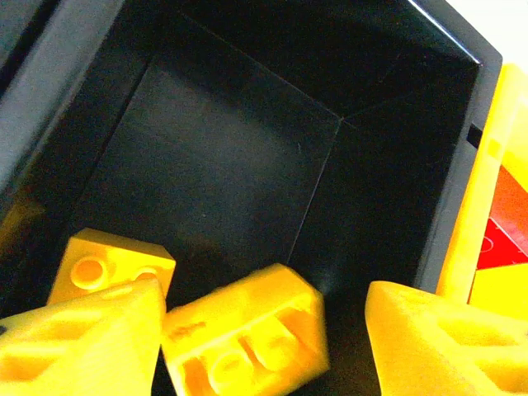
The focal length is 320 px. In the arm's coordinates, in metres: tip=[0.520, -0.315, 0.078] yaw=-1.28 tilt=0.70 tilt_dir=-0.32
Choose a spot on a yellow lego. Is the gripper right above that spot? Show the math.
Yellow lego: pixel (250, 338)
Where the gripper would land: (255, 291)
Offset right in the image ≈ -0.004 m
Offset up in the image ≈ -0.012 m
Image right, in the arm's axes = (cos(yaw), sin(yaw)) = (cos(-1.28), sin(-1.28)) = (0.287, -0.958)
Image up, in the arm's axes = (-sin(yaw), cos(yaw)) = (0.958, 0.287)
Move = offset right × image right + offset up × image up = -0.004 × (0.287, -0.958) + (-0.012) × (0.958, 0.287) = (-0.013, 0.000) m
New position = tip + move = (0.520, -0.315) + (-0.013, 0.000) = (0.507, -0.315) m
Distance to move = √((-0.013)² + 0.000²) = 0.013 m
Lined up (within 0.02 m)? 0.013 < 0.02, so yes
